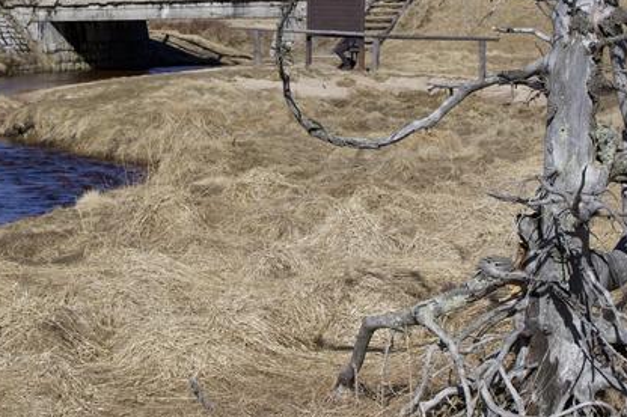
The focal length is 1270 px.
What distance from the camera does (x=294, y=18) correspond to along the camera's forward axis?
1246 inches

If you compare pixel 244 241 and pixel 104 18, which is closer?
pixel 244 241

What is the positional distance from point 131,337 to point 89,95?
17143 mm

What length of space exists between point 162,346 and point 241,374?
573 mm

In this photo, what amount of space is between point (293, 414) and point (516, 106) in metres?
15.2

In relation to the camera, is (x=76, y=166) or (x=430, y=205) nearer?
(x=430, y=205)

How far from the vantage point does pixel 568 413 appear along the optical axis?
20.3 feet

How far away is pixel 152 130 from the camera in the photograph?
846 inches

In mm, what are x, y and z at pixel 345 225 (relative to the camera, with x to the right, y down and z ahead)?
(290, 145, 11679)

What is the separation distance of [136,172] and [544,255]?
13.8 m

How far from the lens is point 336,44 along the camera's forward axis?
28477 millimetres

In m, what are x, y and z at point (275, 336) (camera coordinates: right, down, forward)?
(-0.26, 0.85, 8.57)

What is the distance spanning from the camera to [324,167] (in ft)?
53.1

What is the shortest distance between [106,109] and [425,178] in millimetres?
9999

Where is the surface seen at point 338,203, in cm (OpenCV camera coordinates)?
(25, -5, 1302)

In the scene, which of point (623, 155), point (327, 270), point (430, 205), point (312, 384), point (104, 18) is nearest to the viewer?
point (623, 155)

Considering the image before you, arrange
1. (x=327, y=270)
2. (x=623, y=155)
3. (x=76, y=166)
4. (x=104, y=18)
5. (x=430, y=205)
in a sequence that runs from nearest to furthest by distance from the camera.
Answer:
(x=623, y=155) → (x=327, y=270) → (x=430, y=205) → (x=76, y=166) → (x=104, y=18)

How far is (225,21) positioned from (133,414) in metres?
40.4

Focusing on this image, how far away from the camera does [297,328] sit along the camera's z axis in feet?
28.7

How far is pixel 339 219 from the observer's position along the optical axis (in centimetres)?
1184

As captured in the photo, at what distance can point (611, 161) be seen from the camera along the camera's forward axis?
6.16m

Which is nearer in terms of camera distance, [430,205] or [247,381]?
[247,381]

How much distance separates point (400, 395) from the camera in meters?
7.13
